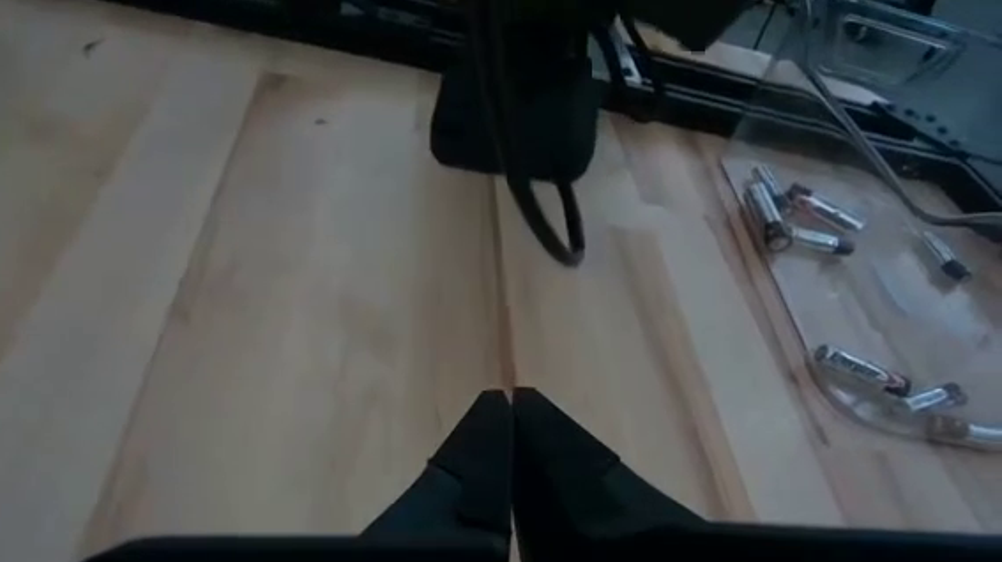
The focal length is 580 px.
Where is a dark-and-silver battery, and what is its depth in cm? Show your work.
Pixel: (808, 200)
Opposite edges: (788, 190), (860, 229)
Size in pixels = sqrt((860 - 788)^2 + (229 - 190)^2) = 82 px
Real size ≈ 5.0 cm
Distance from the camera = focal length * real size / size in pixels = 580 * 5.0 / 82 = 35.4 cm
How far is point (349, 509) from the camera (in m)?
0.186
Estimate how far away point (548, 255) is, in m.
0.289
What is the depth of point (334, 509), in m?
0.185
